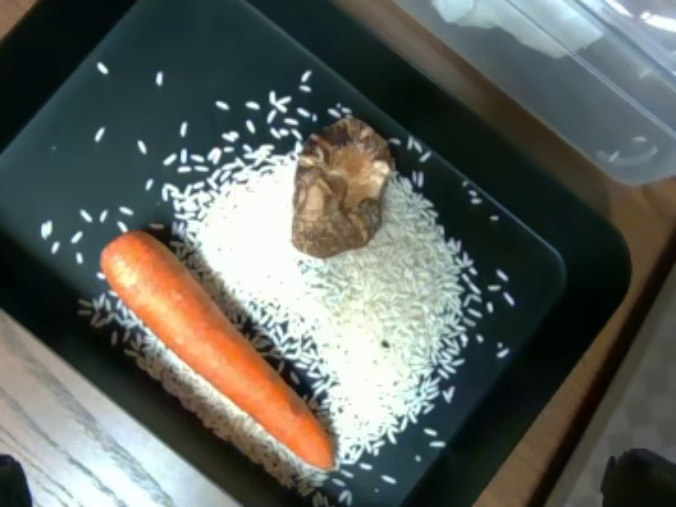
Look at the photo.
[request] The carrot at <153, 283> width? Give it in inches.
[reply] Best guess: 1 inch.
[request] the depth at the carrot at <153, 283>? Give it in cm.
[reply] It's about 25 centimeters away.
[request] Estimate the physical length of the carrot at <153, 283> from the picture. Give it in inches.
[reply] I'd say 5 inches.
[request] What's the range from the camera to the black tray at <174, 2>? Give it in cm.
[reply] About 30 centimeters from the camera.
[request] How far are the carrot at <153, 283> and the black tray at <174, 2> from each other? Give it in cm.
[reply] roughly 14 centimeters
